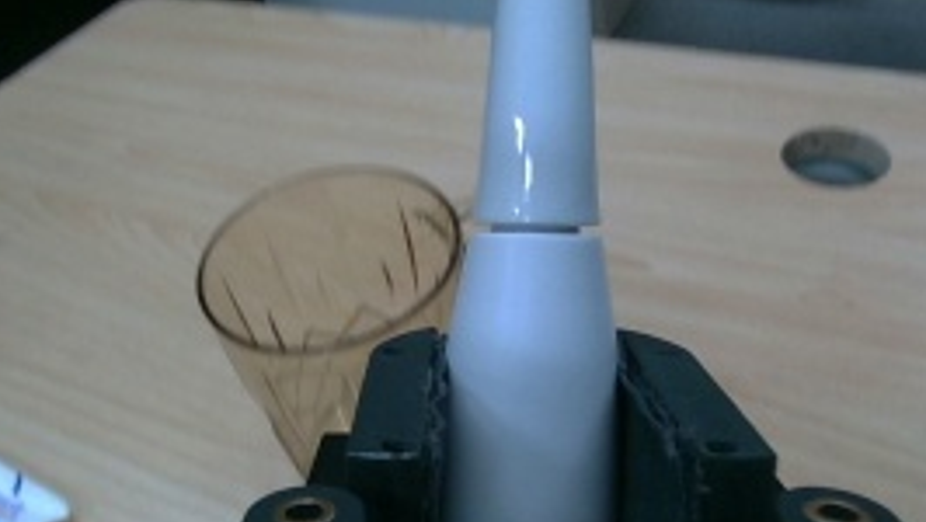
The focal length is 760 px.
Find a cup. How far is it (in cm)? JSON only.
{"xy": [328, 269], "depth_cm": 25.6}
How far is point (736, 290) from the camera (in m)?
0.321
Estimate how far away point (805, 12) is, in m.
1.485
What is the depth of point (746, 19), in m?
1.498
